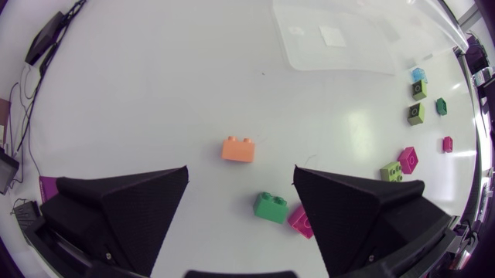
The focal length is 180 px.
Q: How wide is the orange brick, so I know how far to open the claw (inches)? Digits only.
A: 0.8
Q: Could you tell me how long the orange brick is in the real world (inches)? Digits only.
A: 1.2
Q: Range to the container (inches)? Digits only.
A: 9.0
